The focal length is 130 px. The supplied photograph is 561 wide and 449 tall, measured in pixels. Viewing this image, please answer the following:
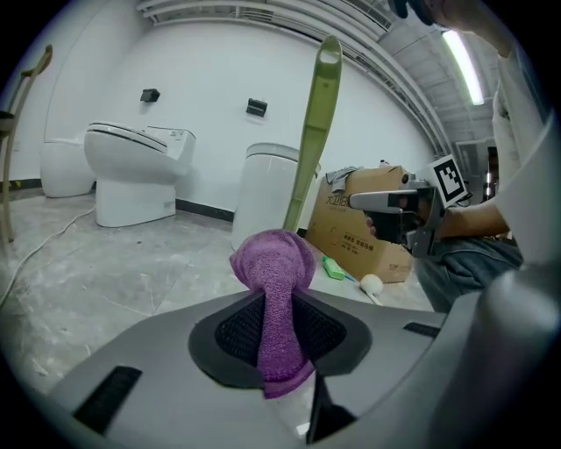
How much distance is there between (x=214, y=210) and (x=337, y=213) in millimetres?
1022

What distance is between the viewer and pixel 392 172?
1.792ft

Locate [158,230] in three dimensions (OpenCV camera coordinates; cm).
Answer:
(-61.1, 2.7, 53.9)

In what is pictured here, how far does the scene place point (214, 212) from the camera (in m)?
1.106

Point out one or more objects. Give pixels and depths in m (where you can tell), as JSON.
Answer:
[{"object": "toilet brush", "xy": [314, 132]}, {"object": "purple cloth", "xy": [273, 263], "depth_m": 0.111}]

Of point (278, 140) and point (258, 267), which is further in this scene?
point (278, 140)

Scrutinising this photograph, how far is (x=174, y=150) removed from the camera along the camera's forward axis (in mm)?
646

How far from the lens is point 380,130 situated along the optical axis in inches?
49.58

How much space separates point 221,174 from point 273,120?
69.1 centimetres

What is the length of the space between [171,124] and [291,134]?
1121 millimetres

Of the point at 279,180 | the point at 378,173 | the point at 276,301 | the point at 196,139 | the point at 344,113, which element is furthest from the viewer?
the point at 344,113

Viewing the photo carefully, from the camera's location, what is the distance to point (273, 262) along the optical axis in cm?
11.1

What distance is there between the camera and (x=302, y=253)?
5.33 inches

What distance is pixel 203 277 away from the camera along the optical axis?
36.3cm

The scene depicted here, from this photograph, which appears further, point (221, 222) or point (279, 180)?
point (221, 222)

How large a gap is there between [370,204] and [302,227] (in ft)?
3.947

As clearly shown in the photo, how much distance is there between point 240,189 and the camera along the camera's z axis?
0.512 m

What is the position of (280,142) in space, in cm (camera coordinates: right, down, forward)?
(1.9, -75.1, 108.9)
